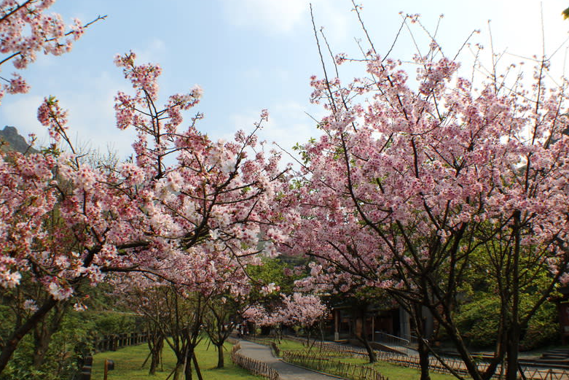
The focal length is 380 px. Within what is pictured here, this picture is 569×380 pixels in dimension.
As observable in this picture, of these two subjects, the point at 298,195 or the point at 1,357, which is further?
the point at 298,195

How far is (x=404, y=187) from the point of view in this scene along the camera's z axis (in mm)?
6690

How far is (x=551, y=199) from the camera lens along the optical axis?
763 cm

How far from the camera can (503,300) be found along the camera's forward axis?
7208 millimetres

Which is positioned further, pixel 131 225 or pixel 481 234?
pixel 481 234

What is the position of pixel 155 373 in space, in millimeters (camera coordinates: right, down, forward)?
(-7498, 10628, 21935)

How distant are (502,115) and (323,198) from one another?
410 centimetres

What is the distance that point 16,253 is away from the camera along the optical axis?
4805mm

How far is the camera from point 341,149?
28.9 feet

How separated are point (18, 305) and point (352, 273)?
10948 millimetres

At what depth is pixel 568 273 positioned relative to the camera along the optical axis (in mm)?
10020

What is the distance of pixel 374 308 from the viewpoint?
44.2m

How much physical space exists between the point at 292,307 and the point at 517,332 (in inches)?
1274

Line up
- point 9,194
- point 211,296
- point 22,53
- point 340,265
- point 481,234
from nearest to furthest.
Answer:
point 22,53, point 9,194, point 340,265, point 481,234, point 211,296

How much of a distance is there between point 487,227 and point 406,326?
3537 cm

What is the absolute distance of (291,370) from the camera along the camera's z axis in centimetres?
2510

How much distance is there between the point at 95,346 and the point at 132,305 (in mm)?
11835

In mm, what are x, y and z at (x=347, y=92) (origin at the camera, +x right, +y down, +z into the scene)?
(1136, -1771, 6867)

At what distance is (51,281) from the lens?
4808mm

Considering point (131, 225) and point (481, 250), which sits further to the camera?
point (481, 250)

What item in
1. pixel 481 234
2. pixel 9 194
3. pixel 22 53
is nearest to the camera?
pixel 22 53

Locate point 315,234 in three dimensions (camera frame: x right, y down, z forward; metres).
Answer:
(0.82, 1.19, 10.12)

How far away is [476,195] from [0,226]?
25.1ft
